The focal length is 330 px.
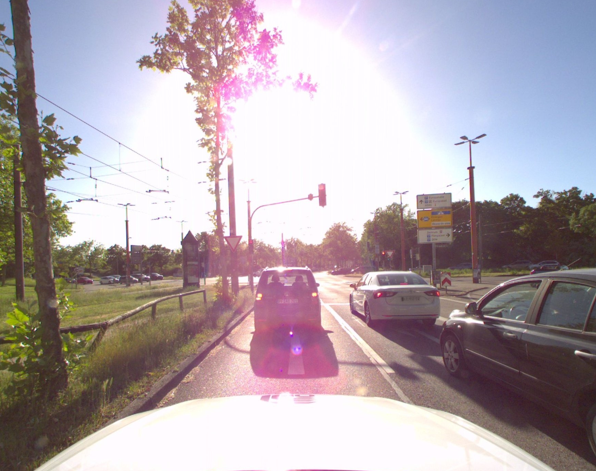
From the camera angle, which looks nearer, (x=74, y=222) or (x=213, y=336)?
(x=213, y=336)

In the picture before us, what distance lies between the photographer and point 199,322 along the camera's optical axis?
8143 mm

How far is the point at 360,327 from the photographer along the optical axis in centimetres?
853

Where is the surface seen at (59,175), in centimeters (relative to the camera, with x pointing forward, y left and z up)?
(388, 282, 69)

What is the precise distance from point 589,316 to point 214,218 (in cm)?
1104

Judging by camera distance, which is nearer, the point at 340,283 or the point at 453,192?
the point at 453,192

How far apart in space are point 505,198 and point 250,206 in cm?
5723

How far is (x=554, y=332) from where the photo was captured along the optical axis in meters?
3.03

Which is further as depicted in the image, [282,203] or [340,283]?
[340,283]

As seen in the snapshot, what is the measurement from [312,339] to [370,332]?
1.49m

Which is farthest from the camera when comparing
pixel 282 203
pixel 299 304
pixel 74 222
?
pixel 74 222

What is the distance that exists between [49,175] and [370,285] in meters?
7.55

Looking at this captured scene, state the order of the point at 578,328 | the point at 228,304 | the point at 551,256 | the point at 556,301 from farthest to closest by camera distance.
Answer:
1. the point at 551,256
2. the point at 228,304
3. the point at 556,301
4. the point at 578,328

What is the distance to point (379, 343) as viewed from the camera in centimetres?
675

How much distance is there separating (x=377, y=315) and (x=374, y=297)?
1.51ft

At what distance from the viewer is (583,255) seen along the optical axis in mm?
59631

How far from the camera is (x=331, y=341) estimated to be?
7.01 m

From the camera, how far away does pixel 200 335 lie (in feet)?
22.2

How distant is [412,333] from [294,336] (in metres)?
2.71

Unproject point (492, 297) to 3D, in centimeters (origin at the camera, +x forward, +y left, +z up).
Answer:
(424, -243, -78)

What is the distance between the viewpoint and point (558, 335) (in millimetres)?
3026

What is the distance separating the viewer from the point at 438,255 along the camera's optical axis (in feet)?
239

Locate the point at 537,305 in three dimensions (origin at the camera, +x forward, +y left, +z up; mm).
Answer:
(3388, -2382, -702)
